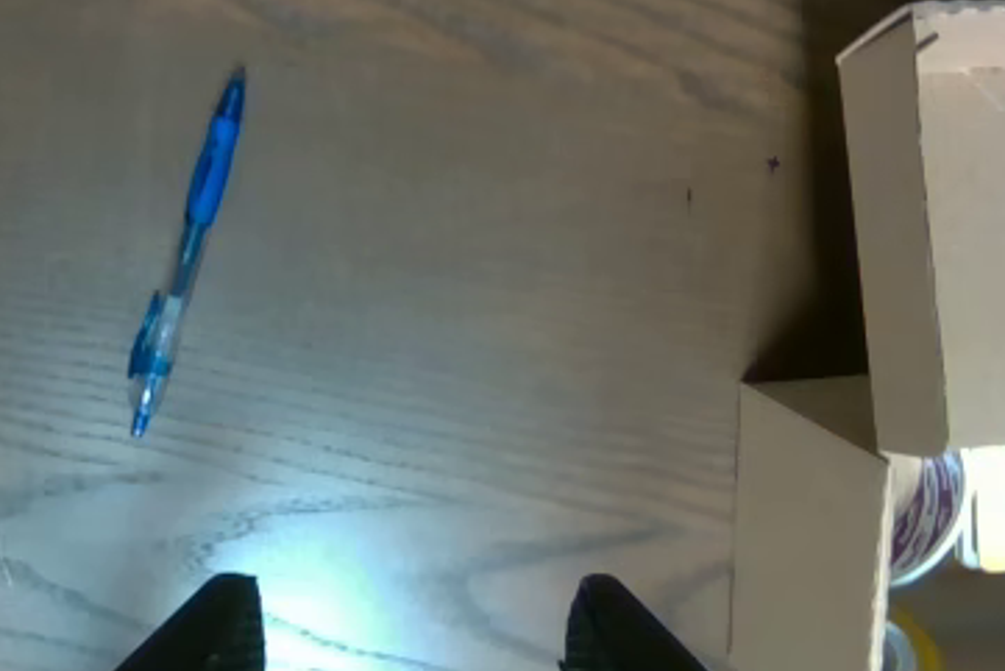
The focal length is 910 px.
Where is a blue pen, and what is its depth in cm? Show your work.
Location: (157, 341)
Endpoints: (131, 431), (237, 68)
Size in pixels = √((237 − 131)² + (431 − 68)²) = 378 px
Actual size ≈ 14.8 cm
Distance from the camera = focal length × actual size / size in pixels = 910 × 14.8 / 378 = 35.6 cm
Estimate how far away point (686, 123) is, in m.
0.368
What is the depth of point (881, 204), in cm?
29.7
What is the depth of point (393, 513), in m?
0.382
